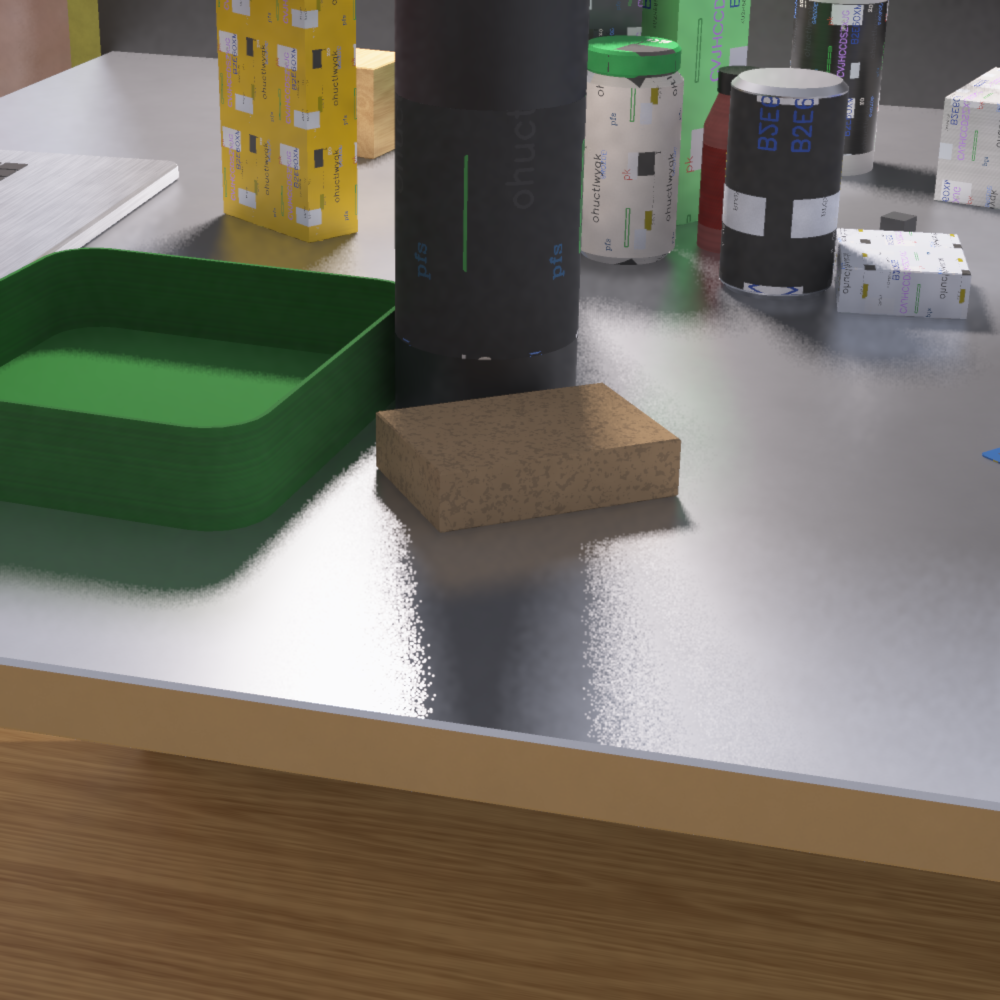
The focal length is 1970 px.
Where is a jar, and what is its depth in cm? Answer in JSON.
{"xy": [631, 149], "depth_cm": 116.0}
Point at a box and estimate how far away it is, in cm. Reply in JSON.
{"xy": [901, 274], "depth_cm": 110.0}
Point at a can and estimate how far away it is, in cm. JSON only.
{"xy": [782, 182], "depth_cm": 110.2}
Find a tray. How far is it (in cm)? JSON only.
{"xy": [185, 374], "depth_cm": 99.1}
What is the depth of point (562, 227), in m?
0.900
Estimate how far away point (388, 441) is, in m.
0.869
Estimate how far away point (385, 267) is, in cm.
118.0
